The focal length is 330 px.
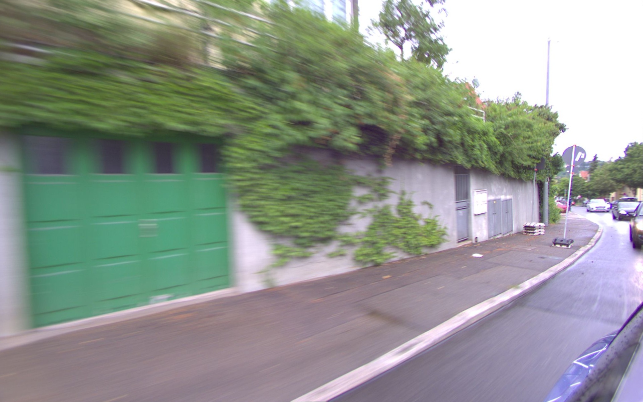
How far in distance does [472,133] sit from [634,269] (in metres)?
4.52

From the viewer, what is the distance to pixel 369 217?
659 centimetres

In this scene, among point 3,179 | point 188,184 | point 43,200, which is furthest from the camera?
point 188,184

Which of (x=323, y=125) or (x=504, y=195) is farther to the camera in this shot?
(x=504, y=195)

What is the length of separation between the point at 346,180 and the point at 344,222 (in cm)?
75

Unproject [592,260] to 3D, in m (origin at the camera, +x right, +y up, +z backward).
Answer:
(6.59, -1.46, -7.95)

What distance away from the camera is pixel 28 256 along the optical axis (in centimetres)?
355

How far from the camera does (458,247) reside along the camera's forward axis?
28.9 ft

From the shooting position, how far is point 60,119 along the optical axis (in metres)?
3.46

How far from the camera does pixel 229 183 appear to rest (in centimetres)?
473

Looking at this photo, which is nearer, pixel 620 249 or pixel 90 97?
pixel 90 97

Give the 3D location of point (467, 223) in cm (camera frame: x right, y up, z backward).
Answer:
(448, -75, -994)

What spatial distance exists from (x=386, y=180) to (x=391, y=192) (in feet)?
1.06

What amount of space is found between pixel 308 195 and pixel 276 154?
0.95 meters

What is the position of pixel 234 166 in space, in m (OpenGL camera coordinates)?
(-1.16, 0.41, -4.69)

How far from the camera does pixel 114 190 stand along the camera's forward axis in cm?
403

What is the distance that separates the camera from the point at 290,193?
5.19 m

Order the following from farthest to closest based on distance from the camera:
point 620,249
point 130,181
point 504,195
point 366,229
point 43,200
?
point 504,195
point 620,249
point 366,229
point 130,181
point 43,200

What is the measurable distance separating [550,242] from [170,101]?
11149 mm

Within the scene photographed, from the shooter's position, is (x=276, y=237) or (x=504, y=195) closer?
(x=276, y=237)

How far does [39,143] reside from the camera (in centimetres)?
424

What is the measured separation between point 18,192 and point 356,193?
4813 millimetres

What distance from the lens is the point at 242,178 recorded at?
186 inches
